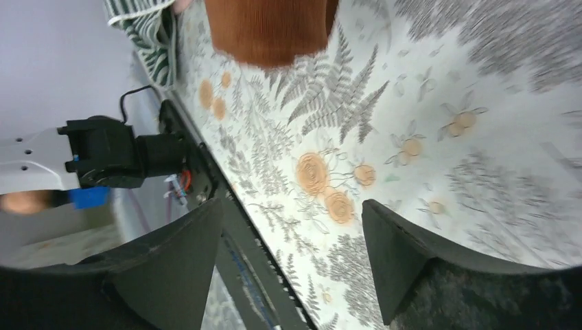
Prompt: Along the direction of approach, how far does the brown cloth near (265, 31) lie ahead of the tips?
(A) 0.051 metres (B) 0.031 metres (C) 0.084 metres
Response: (A) 0.051 metres

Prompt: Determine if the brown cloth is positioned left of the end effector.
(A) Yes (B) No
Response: (A) Yes

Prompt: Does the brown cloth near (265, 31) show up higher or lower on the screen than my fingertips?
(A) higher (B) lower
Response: (A) higher

